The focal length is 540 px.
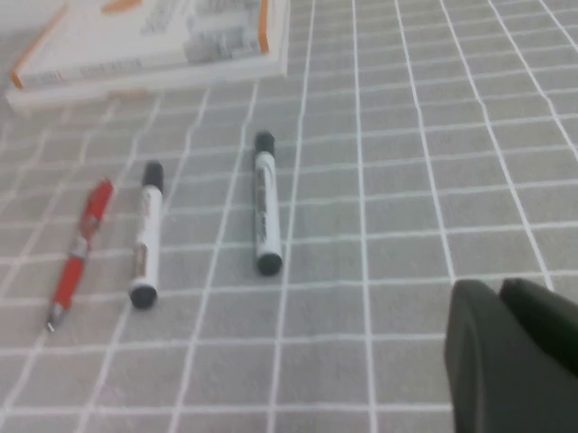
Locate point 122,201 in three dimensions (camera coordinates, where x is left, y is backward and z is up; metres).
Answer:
(0.121, -0.415, 0.016)

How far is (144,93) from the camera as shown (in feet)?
1.809

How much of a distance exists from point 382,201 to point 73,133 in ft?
1.019

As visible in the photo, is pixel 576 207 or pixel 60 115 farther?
pixel 60 115

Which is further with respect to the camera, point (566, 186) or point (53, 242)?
point (53, 242)

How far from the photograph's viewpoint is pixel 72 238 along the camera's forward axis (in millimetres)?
391

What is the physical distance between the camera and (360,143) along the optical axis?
41.8cm

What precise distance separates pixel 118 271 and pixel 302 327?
135 millimetres

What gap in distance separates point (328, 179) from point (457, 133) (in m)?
0.105

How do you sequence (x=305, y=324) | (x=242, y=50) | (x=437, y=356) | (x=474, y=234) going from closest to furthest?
1. (x=437, y=356)
2. (x=305, y=324)
3. (x=474, y=234)
4. (x=242, y=50)

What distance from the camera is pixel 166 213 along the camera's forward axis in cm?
39.3

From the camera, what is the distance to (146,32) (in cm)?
55.8

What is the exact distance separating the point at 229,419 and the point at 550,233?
20.6cm

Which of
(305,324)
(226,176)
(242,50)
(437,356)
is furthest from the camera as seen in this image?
(242,50)

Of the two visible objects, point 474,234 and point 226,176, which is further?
point 226,176

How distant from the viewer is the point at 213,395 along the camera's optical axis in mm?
272

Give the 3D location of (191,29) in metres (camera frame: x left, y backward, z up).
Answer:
(0.089, -0.543, 0.192)

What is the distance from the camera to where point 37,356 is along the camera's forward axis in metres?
0.313

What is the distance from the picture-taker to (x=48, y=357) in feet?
1.020

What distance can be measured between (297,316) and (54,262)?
0.181m

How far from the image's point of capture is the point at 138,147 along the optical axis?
47.3cm

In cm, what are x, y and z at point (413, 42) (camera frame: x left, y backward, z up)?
(-12.8, -53.5, 17.5)

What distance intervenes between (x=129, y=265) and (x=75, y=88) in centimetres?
27.1
